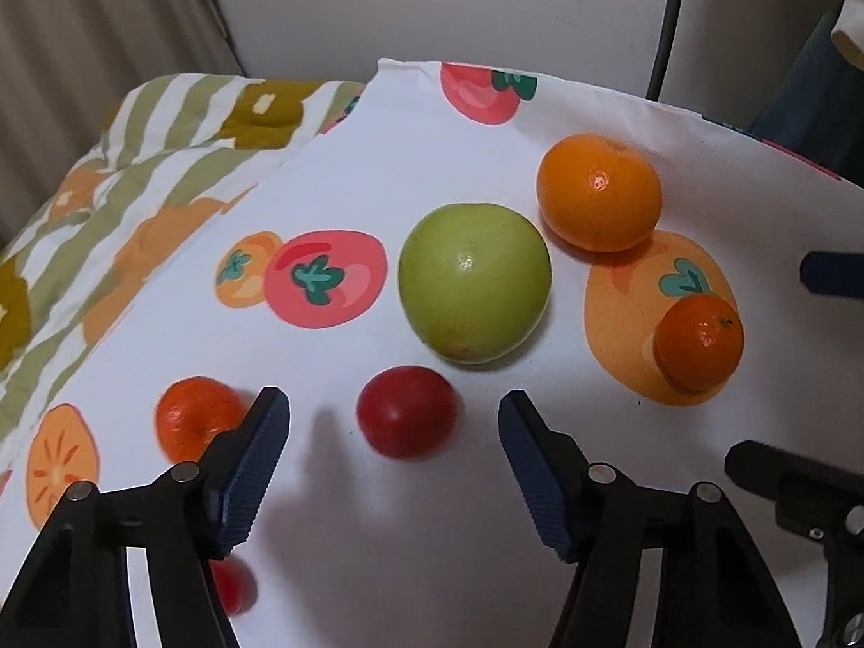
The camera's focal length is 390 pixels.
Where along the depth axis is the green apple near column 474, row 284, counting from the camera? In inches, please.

About 4.6 inches

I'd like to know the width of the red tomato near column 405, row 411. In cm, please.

About 3.2 centimetres

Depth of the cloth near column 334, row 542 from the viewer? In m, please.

About 0.117 metres

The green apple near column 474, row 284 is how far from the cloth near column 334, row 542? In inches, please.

About 4.0 inches

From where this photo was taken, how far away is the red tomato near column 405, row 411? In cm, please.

About 11.7 centimetres

